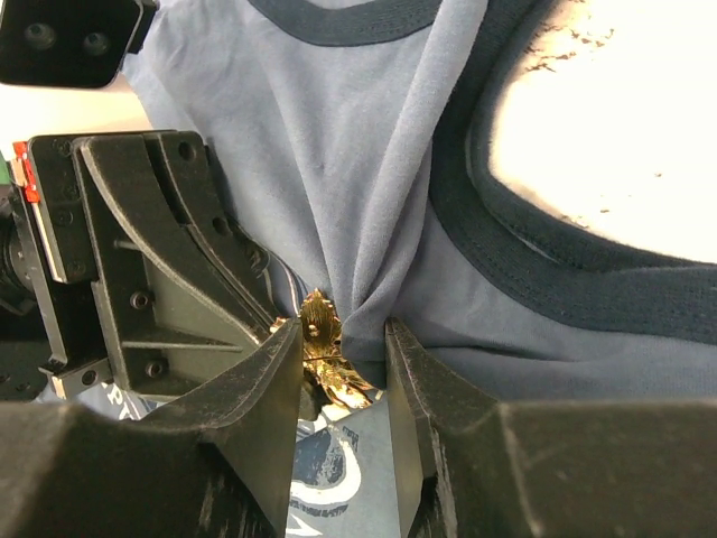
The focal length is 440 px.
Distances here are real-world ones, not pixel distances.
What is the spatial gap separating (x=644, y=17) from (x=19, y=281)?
0.255 m

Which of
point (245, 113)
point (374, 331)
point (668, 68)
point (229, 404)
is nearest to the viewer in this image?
point (229, 404)

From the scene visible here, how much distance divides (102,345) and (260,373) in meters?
0.120

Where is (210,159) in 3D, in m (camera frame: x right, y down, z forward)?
(-0.074, -0.054, 0.214)

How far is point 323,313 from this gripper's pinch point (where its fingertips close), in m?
0.022

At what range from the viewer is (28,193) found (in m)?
0.150

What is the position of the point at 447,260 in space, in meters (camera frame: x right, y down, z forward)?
(0.030, -0.004, 0.153)

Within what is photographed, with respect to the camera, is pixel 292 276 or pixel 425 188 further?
pixel 292 276

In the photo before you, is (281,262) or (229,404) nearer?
(229,404)

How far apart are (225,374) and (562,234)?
0.101 meters

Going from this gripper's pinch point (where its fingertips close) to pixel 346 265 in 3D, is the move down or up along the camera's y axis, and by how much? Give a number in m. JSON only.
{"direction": "up", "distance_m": 0.022}

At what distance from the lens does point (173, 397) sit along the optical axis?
17.6 centimetres

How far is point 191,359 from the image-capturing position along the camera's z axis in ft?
0.584

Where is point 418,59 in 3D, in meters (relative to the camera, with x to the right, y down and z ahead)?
(0.021, -0.079, 0.163)

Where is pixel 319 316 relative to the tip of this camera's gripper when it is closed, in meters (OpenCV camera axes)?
(-0.010, -0.002, 0.019)

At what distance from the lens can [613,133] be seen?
122 mm

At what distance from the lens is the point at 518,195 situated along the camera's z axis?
13.8 cm

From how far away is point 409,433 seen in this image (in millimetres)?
77

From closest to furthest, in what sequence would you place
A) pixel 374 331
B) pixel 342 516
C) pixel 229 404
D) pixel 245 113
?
1. pixel 229 404
2. pixel 374 331
3. pixel 342 516
4. pixel 245 113

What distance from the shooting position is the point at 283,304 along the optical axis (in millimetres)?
197

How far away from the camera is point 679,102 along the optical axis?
113mm

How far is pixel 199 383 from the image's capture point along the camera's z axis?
0.180 metres

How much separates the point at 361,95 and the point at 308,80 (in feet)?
0.097

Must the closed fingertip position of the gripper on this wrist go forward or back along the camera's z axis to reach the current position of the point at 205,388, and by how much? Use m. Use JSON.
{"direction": "back", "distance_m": 0.060}

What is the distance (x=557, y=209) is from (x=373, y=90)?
0.088 meters

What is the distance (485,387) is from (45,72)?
19.8 centimetres

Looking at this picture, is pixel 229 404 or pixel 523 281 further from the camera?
pixel 523 281
